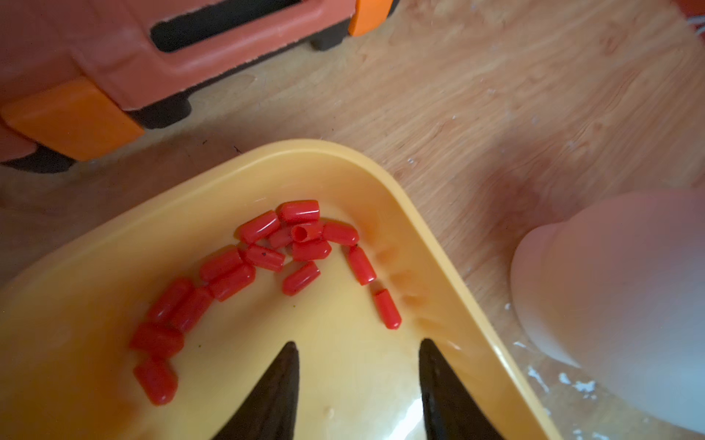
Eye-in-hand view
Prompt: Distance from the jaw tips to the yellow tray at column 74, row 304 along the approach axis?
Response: 0.007 meters

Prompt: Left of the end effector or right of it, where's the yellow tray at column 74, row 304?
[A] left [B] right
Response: A

